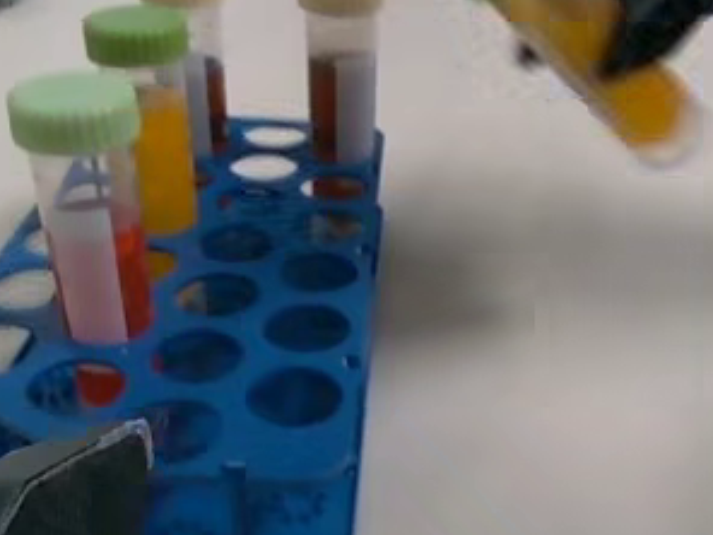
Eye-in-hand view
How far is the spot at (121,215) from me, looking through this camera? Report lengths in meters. approximately 0.275 m
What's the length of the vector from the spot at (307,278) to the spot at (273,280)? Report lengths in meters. approximately 0.022 m
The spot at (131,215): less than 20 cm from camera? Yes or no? no
